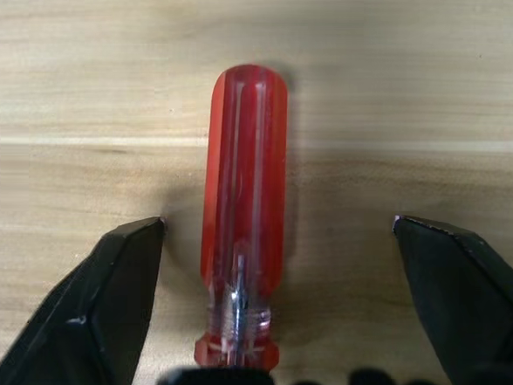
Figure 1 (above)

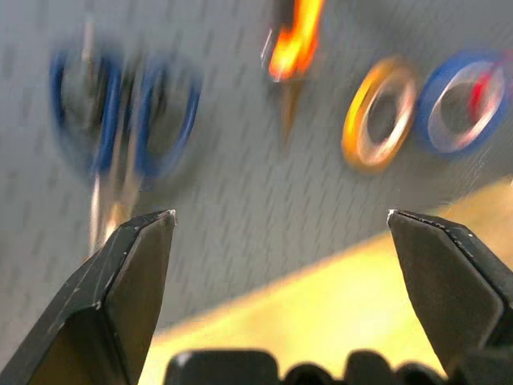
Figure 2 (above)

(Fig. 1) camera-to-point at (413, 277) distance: 8.8 centimeters
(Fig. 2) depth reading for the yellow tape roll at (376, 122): 34.7 centimeters
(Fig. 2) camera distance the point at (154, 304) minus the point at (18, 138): -11.0 centimeters
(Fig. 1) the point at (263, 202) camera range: 9.3 centimeters
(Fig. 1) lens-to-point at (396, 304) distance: 9.9 centimeters
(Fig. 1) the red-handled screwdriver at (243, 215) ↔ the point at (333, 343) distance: 4.5 centimeters
